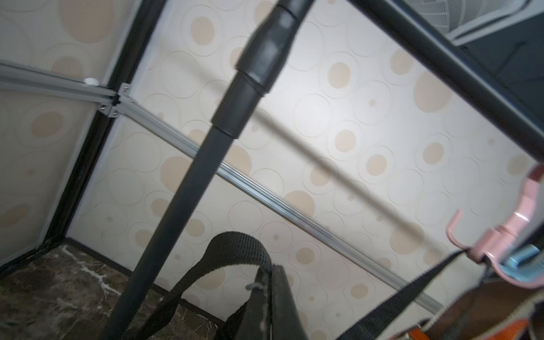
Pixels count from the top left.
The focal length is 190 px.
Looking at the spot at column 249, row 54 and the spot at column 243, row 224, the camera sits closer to the spot at column 249, row 54.
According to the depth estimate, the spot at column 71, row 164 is 488 mm from the camera.
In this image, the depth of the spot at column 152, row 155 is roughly 524 mm.
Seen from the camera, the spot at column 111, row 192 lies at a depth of 546 mm.
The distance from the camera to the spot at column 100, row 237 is 574 mm.
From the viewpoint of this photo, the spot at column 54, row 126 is 397 mm away.
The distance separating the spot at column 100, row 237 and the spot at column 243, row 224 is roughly 435 mm.
